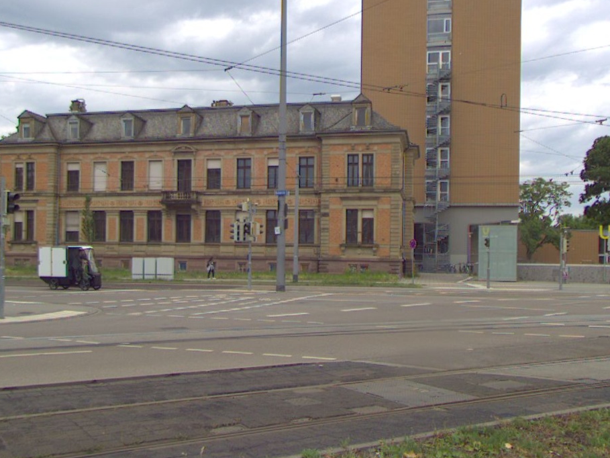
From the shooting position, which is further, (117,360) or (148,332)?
(148,332)

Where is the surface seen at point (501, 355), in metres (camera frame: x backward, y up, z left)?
(-10.37, -1.88, -3.01)

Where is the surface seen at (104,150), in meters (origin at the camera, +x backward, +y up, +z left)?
(-56.29, 6.51, 17.37)

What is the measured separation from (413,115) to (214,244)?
34.5m

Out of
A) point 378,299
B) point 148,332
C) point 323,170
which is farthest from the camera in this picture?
point 323,170

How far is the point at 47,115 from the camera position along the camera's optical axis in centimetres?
6051

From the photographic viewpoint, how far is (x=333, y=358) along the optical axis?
9.40 meters

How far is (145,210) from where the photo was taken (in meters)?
55.7

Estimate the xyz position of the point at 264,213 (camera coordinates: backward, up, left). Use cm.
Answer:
(-5389, 123, 342)

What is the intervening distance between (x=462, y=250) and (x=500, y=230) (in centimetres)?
2560

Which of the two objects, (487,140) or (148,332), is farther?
(487,140)

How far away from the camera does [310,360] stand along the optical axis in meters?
9.30

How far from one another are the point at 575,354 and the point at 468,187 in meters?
68.3

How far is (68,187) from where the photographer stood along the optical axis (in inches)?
2236

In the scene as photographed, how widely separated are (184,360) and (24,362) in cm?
215

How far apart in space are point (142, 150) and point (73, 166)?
6723mm

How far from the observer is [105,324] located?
13661 millimetres

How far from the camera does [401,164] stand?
57.8 m

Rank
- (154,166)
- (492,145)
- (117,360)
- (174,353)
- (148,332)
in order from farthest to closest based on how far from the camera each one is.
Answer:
(492,145) > (154,166) > (148,332) > (174,353) > (117,360)

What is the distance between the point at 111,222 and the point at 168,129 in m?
9.15

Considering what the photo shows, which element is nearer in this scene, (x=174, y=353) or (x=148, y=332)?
(x=174, y=353)

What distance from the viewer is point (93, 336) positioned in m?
11.7

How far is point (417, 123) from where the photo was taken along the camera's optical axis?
7849 centimetres
